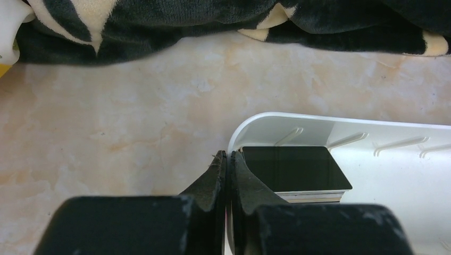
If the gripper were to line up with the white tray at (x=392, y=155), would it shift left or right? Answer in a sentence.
From the hand's current position, the white tray at (x=392, y=155) is to the right.
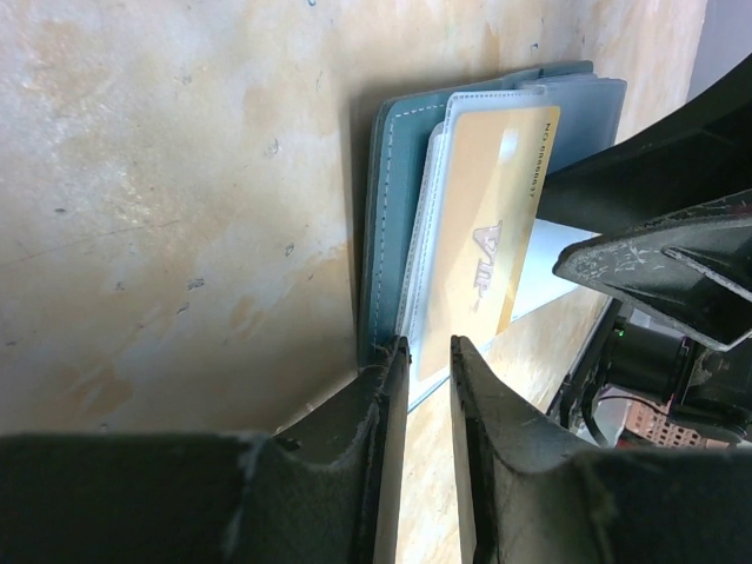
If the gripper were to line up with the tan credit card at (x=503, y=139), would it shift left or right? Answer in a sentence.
From the hand's current position, the tan credit card at (x=503, y=139) is to the right.
